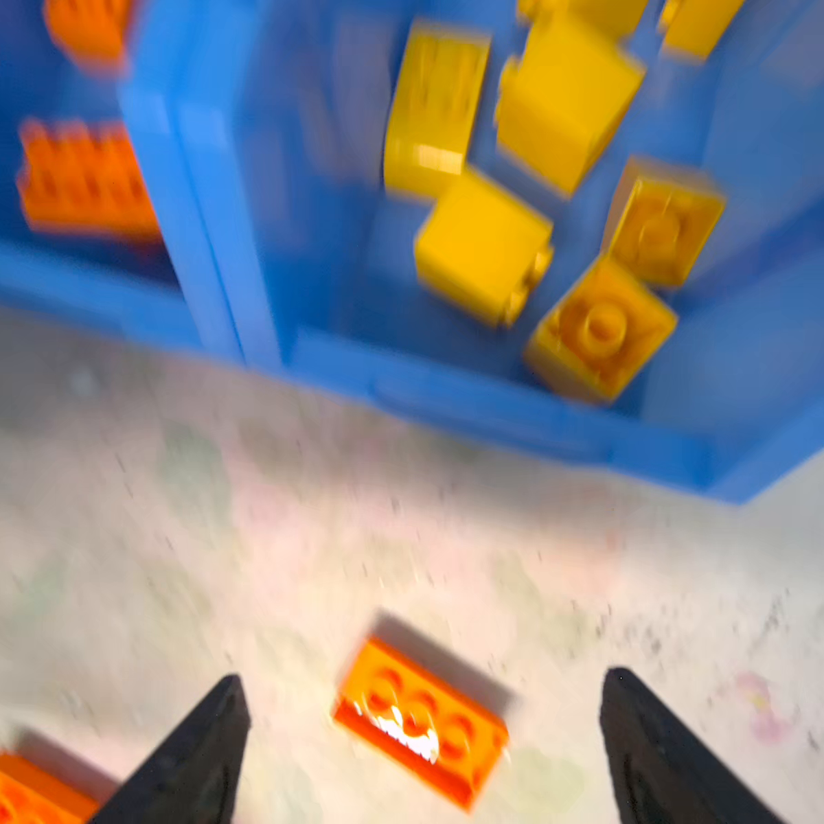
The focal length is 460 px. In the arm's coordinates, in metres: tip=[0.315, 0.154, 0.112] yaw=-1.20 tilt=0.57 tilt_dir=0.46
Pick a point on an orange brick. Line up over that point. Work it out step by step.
Orange brick: at (401, 708)
Where the gripper would land: (428, 580)
Error right in the picture ~ -0.011 m
Error up in the picture ~ -0.044 m
Picture right, in the arm's axes = (cos(yaw), sin(yaw)) = (cos(-1.20), sin(-1.20)) = (0.362, -0.932)
Picture up, in the arm's axes = (-sin(yaw), cos(yaw)) = (0.932, 0.362)
Move = error right * picture right + error up * picture up = -0.011 * (0.362, -0.932) + (-0.044) * (0.932, 0.362) = (-0.045, -0.006) m
New position = tip + move = (0.315, 0.154) + (-0.045, -0.006) = (0.270, 0.148) m
Distance to move = sqrt((-0.045)**2 + (-0.006)**2) = 0.045 m
Already lined up (within 0.02 m)? 0.045 >= 0.02, so no
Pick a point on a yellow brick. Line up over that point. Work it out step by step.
Yellow brick: at (570, 87)
Where the gripper would land: (428, 580)
Error right in the picture ~ 0.053 m
Error up in the picture ~ 0.174 m
Picture right, in the arm's axes = (cos(yaw), sin(yaw)) = (cos(-1.20), sin(-1.20)) = (0.362, -0.932)
Picture up, in the arm's axes = (-sin(yaw), cos(yaw)) = (0.932, 0.362)
Move = error right * picture right + error up * picture up = 0.053 * (0.362, -0.932) + 0.174 * (0.932, 0.362) = (0.181, 0.014) m
New position = tip + move = (0.315, 0.154) + (0.181, 0.014) = (0.496, 0.168) m
Distance to move = sqrt(0.181**2 + 0.014**2) = 0.182 m
Already lined up (within 0.02 m)? 0.182 >= 0.02, so no
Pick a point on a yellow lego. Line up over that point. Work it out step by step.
Yellow lego: at (483, 250)
Where the gripper would land: (428, 580)
Error right in the picture ~ 0.021 m
Error up in the picture ~ 0.116 m
Picture right, in the arm's axes = (cos(yaw), sin(yaw)) = (cos(-1.20), sin(-1.20)) = (0.362, -0.932)
Picture up, in the arm's axes = (-sin(yaw), cos(yaw)) = (0.932, 0.362)
Move = error right * picture right + error up * picture up = 0.021 * (0.362, -0.932) + 0.116 * (0.932, 0.362) = (0.116, 0.022) m
New position = tip + move = (0.315, 0.154) + (0.116, 0.022) = (0.431, 0.176) m
Distance to move = sqrt(0.116**2 + 0.022**2) = 0.118 m
Already lined up (within 0.02 m)? 0.118 >= 0.02, so no
